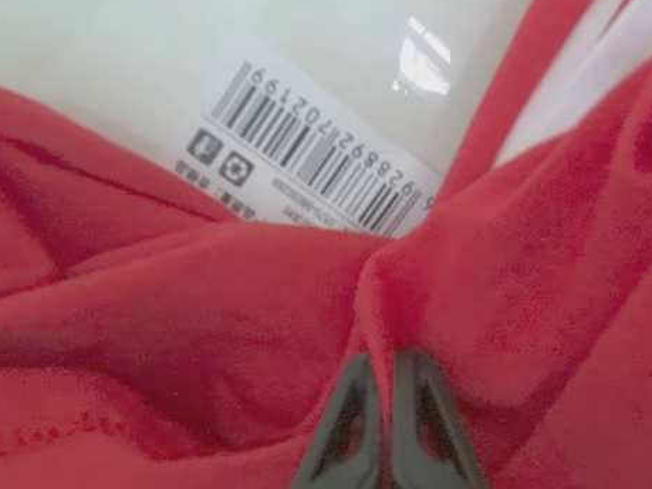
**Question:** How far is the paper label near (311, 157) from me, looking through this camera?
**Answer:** 14 centimetres

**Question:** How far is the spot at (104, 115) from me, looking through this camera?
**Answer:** 15 centimetres

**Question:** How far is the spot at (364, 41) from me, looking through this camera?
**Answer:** 15 centimetres

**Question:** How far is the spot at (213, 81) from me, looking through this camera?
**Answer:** 14 centimetres

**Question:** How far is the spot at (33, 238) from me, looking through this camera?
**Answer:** 13 centimetres

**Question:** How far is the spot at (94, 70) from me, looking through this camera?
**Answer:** 14 centimetres

